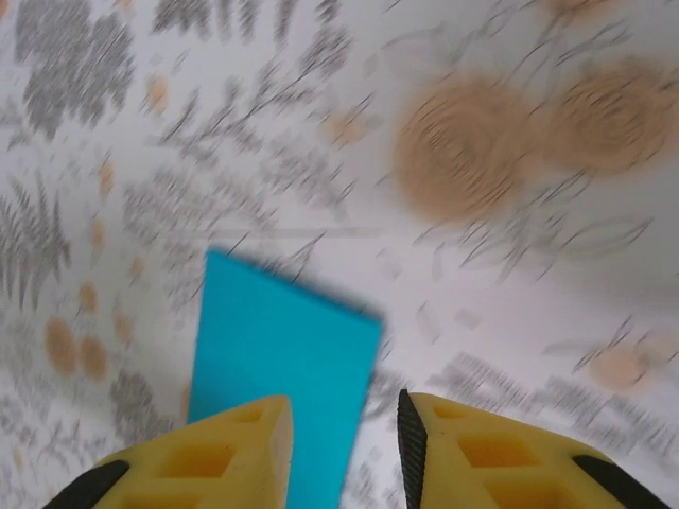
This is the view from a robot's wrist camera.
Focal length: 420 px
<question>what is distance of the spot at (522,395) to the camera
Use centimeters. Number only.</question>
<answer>12.9</answer>
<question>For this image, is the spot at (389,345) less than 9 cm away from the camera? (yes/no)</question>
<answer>no</answer>
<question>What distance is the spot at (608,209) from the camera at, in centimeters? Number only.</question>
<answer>11.3</answer>
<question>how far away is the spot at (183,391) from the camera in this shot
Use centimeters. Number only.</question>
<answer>21.7</answer>
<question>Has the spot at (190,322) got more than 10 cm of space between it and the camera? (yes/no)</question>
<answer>yes</answer>
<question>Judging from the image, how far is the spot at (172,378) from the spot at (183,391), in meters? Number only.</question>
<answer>0.010</answer>
